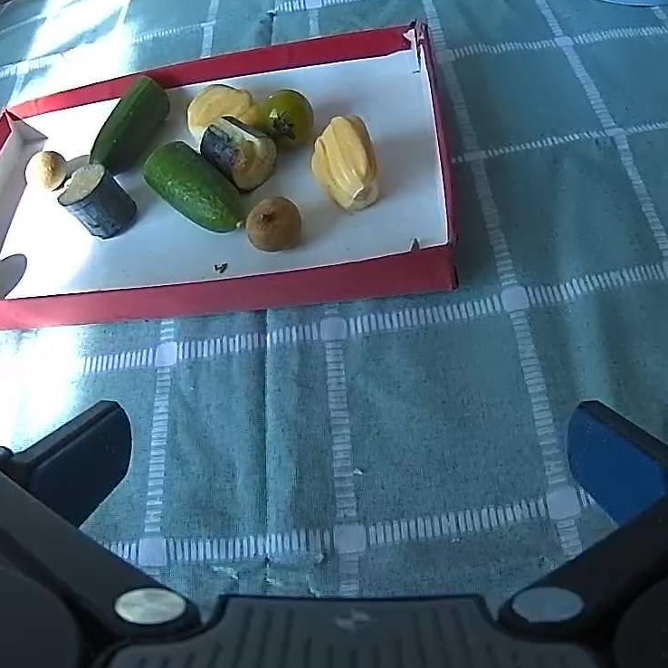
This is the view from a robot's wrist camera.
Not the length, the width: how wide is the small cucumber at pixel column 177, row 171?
~1.3 in
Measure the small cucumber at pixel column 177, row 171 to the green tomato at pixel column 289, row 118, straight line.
~2.9 in
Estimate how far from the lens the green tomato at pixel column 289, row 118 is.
~15.6 in
